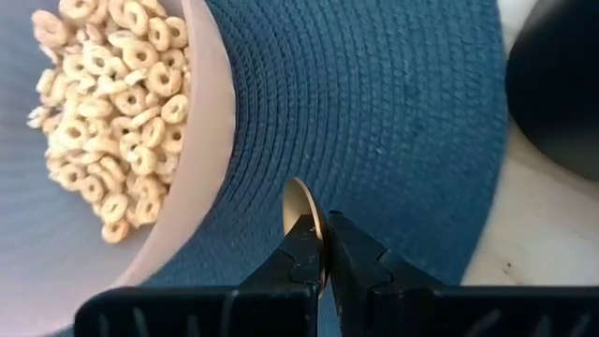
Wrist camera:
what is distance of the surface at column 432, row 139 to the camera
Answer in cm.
Approx. 13.8 cm.
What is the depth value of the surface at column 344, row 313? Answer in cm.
Approx. 8.5 cm.
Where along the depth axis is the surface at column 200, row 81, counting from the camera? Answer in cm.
Approx. 11.1 cm.
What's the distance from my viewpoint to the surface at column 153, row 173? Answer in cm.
Approx. 16.2 cm.
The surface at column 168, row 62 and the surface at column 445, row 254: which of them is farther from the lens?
The surface at column 168, row 62.
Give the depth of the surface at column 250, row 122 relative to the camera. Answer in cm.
Approx. 16.2 cm.
